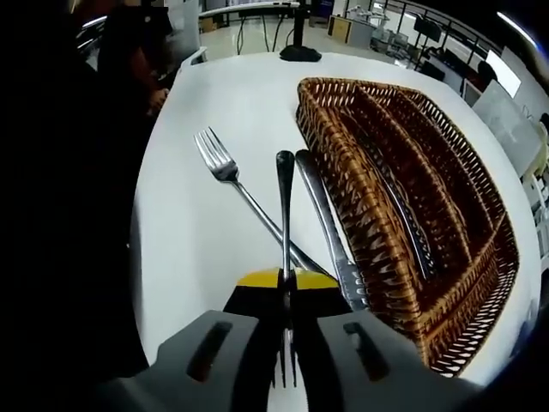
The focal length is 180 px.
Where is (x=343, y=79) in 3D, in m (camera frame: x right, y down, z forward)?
(0.077, -0.146, 0.194)

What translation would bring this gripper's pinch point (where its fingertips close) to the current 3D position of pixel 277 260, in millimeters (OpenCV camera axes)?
(-16, -1, 7)

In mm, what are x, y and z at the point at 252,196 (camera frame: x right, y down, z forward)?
(-28, 5, 163)

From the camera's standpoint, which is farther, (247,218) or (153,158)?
(153,158)

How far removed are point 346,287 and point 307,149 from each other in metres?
0.14

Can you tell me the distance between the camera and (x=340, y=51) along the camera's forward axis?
2.80m

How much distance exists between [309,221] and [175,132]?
0.21 meters

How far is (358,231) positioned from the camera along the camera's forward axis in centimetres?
12.5

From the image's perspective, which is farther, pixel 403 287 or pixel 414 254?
pixel 414 254

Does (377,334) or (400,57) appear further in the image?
(400,57)

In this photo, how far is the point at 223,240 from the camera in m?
0.14

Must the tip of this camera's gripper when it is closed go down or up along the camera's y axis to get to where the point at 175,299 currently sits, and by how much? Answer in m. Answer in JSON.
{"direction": "down", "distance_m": 0.034}

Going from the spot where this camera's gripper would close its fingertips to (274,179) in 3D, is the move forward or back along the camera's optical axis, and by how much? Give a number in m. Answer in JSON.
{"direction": "forward", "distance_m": 0.045}

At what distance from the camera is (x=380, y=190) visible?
0.17 m

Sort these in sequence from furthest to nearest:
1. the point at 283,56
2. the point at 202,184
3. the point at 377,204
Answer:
1. the point at 283,56
2. the point at 202,184
3. the point at 377,204

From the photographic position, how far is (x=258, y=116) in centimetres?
22.4

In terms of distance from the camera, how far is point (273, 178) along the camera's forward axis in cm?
17.4

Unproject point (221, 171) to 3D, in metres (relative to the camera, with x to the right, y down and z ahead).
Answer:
(-0.061, -0.020, 0.169)

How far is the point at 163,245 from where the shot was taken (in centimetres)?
13.4

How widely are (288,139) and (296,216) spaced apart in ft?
0.31

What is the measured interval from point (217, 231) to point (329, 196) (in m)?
0.11

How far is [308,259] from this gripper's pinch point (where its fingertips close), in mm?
11

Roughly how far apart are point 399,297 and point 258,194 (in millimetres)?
141

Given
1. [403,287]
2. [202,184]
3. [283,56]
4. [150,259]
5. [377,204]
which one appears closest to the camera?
[403,287]

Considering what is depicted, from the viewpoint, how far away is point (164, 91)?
562 millimetres

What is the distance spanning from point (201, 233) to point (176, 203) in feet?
0.14

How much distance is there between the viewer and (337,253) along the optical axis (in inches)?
5.40
